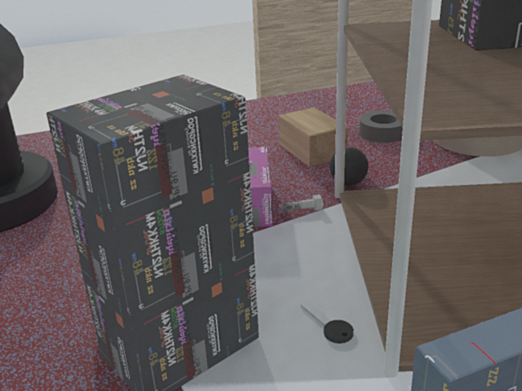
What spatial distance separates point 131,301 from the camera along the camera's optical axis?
333mm

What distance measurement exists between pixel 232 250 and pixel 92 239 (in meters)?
0.08

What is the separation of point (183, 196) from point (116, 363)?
13.4 centimetres

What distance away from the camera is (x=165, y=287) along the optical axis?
1.135 ft

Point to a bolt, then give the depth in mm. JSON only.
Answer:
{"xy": [303, 204], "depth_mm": 567}

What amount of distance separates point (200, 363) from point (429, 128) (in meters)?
0.21

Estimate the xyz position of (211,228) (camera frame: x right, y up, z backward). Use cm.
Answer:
(-2.9, -1.9, -35.4)

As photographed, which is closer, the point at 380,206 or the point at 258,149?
the point at 380,206

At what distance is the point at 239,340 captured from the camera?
16.04 inches

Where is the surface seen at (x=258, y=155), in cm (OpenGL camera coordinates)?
(-0.2, 4.0, -59.5)

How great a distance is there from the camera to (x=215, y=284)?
1.224 feet

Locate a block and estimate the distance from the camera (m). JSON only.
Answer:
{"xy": [309, 135], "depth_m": 0.642}

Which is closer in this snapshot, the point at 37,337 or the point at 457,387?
the point at 457,387

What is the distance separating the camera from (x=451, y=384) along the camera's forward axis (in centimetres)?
29.3

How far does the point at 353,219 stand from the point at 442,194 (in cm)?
10.0

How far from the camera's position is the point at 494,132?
1.016 feet

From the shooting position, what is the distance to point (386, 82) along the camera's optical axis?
14.82 inches

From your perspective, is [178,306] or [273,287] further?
[273,287]

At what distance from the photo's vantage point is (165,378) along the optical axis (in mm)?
372
